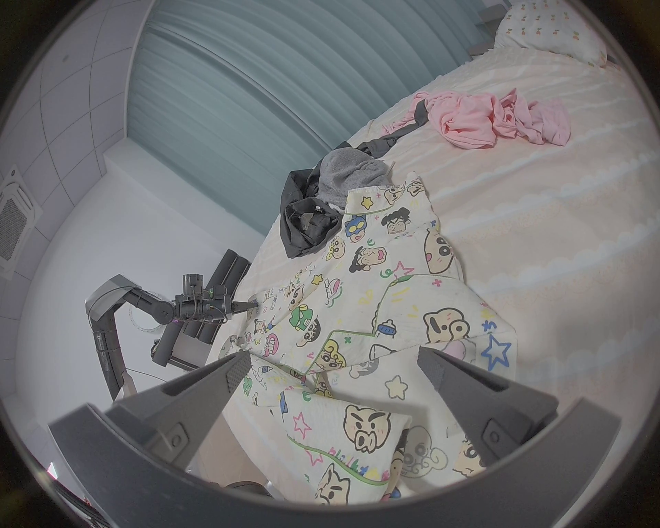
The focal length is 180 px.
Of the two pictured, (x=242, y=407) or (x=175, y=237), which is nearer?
(x=242, y=407)

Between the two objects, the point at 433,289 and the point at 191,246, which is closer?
the point at 433,289

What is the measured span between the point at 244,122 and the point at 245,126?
0.042 meters

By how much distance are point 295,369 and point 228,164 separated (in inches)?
85.75

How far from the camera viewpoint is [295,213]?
41.8 centimetres

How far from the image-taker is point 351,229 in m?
0.323

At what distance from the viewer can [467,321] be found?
0.122 m

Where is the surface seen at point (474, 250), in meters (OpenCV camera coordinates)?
(0.146, -0.015, 0.148)

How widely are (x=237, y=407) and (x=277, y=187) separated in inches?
78.55

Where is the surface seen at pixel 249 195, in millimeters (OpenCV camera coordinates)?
(-983, -853, 2000)

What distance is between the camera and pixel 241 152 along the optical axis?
152.0cm

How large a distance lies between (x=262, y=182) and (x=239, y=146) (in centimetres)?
45.6

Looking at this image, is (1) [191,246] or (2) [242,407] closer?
(2) [242,407]

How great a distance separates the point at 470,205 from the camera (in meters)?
0.172

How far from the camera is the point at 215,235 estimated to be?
208.2cm

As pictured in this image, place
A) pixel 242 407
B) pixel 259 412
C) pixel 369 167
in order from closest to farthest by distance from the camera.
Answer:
pixel 259 412
pixel 242 407
pixel 369 167

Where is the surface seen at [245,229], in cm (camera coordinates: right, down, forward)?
(-121.2, -50.6, 239.1)

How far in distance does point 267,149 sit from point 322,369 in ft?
6.130

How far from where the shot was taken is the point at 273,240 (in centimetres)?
85.3

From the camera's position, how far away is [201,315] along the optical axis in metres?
0.399

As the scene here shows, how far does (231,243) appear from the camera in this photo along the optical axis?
7.279 feet

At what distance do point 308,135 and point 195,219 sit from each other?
1.734 m

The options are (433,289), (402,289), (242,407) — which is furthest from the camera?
(242,407)
